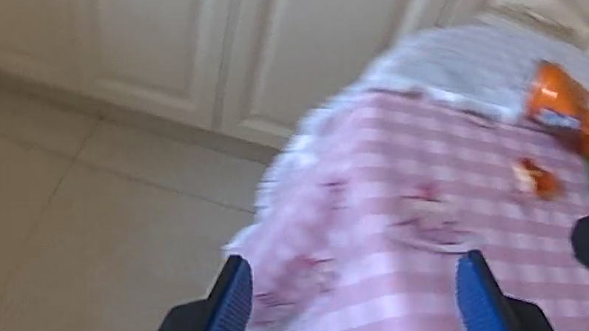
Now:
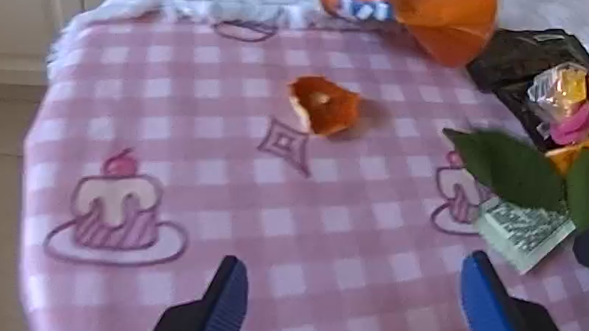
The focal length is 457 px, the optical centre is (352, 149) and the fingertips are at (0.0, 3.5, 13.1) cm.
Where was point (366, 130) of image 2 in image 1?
[557, 196]
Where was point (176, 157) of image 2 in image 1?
[458, 195]
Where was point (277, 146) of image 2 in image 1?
[515, 199]
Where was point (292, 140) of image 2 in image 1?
[522, 195]
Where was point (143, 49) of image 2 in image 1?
[417, 117]
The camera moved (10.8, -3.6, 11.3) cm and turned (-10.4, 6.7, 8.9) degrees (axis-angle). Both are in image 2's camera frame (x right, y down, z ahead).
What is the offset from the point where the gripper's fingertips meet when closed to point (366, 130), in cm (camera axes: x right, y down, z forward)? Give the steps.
Same point in image 1: (557, 196)
Lens distortion: too large to triangulate
Estimated depth ≈ 22.2 cm
Right of the camera = (x - centre x) * depth / focal length = (366 - 352) * 22.2 / 457 = 0.7 cm
Down from the camera = (y - centre y) * depth / focal length = (130 - 149) * 22.2 / 457 = -0.9 cm
Offset = (right, down, depth) - fingertips = (0.7, -0.9, 22.2) - (0.0, 3.5, 13.1) = (0.7, -4.4, 9.1) cm
Between the fingers? no
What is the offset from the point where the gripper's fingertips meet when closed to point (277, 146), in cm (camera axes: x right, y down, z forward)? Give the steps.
Same point in image 1: (515, 199)
Lens distortion: small
Corrected for the turn = (515, 199) rotated by (10.4, -6.7, -8.9) degrees = (456, 95)
Disparity in x = 456 - 277 = 179 px
Pixels from centre = 456 - 352 = 104 px
Depth = (focal length * move right - pixels from centre * move ahead) / disparity = (457 * 10.8 - 104 * 11.3) / 179 = (4935.6 - 1175.2) / 179 = 3760.4 / 179 = 21.0 cm
Right of the camera = (x - centre x) * depth / focal length = (277 - 352) * 21.0 / 457 = -3.4 cm
Down from the camera = (y - centre y) * depth / focal length = (146 - 149) * 21.0 / 457 = -0.1 cm
Offset = (right, down, depth) - fingertips = (-3.4, -0.1, 21.0) - (0.0, 3.5, 13.1) = (-3.4, -3.6, 7.9) cm
Between the fingers? no
